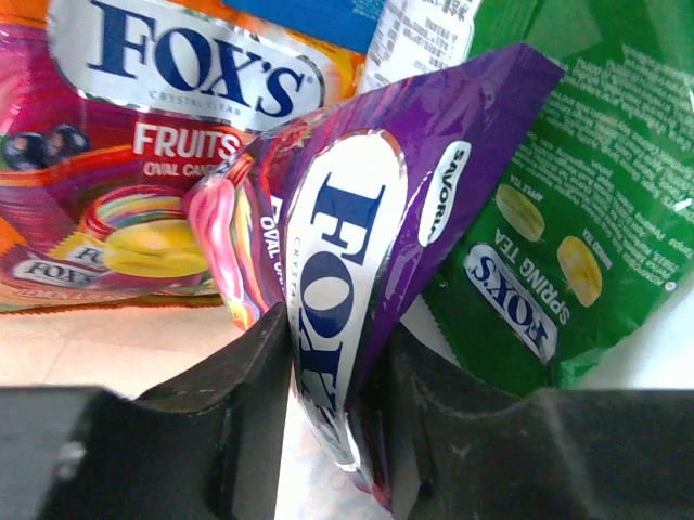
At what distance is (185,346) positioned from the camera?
0.270 m

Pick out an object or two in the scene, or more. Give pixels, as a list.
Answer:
- green packet [574, 218]

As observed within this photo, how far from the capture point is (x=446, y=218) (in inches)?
3.64

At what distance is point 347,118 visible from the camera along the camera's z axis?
107 mm

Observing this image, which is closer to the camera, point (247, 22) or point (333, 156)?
point (333, 156)

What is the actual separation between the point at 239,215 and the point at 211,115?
1.87 inches

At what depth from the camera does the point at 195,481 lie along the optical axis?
1.70 inches

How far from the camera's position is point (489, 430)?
0.103ft

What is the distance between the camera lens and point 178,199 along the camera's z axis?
167 mm

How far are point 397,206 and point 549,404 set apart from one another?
0.062 m

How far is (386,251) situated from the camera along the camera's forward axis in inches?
3.66

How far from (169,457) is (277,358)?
5.8 centimetres

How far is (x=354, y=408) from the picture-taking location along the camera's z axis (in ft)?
0.359

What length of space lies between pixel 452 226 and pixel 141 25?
11.4 centimetres

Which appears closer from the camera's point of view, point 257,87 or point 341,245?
point 341,245

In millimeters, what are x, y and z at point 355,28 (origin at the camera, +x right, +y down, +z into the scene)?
(6, -87, 157)

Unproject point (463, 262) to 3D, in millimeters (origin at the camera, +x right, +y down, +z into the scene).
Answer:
(47, 0, 160)

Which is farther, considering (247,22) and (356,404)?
(247,22)
